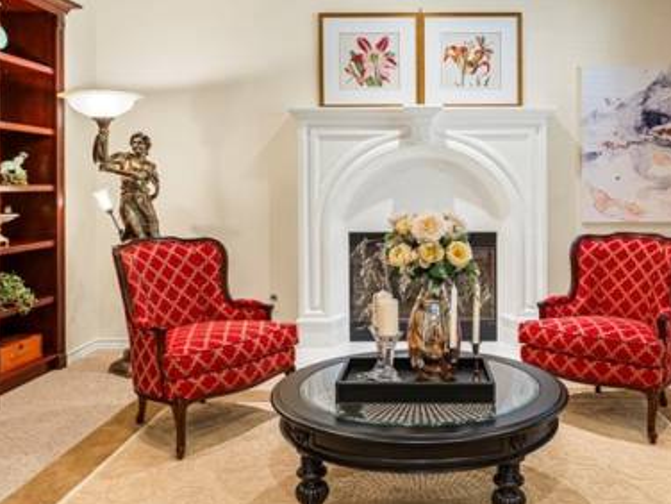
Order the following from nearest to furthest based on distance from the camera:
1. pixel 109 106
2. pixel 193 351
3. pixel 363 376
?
pixel 363 376 < pixel 193 351 < pixel 109 106

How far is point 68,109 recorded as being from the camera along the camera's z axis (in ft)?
16.2

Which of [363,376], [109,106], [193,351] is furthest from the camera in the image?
[109,106]

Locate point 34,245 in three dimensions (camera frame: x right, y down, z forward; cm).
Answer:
(-195, -7, 464)

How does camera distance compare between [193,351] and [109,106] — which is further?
[109,106]

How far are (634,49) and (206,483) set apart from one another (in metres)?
4.22

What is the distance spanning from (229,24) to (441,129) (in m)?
1.87

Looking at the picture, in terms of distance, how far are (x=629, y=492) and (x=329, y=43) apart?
3744 millimetres

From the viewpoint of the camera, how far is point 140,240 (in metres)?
4.05

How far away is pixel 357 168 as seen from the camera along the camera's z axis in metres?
4.97

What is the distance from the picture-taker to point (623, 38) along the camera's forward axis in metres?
4.74

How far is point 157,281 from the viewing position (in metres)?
3.99

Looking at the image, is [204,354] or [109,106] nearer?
[204,354]

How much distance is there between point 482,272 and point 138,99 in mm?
2855

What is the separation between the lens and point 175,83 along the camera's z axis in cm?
522

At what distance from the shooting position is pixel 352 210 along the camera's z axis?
5.18m

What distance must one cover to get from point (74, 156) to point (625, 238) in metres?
3.95

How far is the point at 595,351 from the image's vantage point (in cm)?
335

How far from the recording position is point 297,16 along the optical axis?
5.05 m

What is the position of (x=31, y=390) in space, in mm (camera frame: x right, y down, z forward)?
(-1872, 840, 4519)

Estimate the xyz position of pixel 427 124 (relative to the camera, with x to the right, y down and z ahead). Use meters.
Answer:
(0.70, -0.97, 4.79)

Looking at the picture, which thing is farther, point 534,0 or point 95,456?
point 534,0

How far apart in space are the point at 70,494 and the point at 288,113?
3.05 meters
